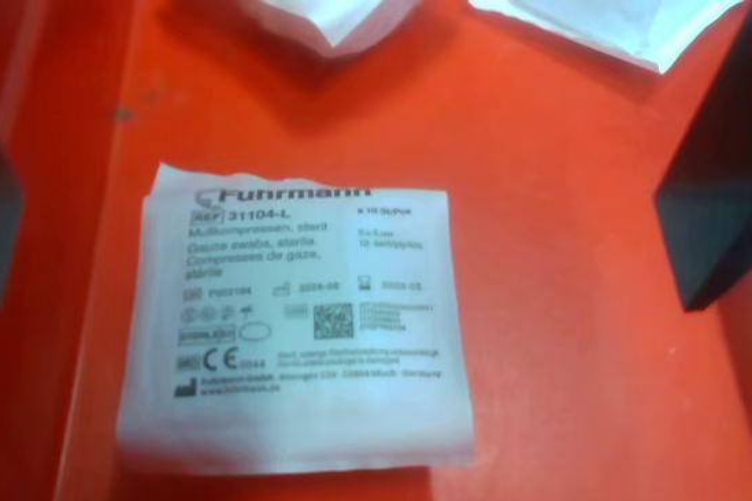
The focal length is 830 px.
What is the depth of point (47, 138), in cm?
19.2
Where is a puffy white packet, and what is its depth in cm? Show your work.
Pixel: (293, 348)
Endpoints: (135, 316), (461, 346)
Apparent size = √((461 − 135)² + (346 − 316)²) = 327 px
Physical size ≈ 6.9 cm
Depth = focal length × physical size ÷ apparent size = 830 × 6.9 ÷ 327 = 17.5 cm
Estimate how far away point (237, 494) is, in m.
0.182
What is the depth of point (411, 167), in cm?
23.7
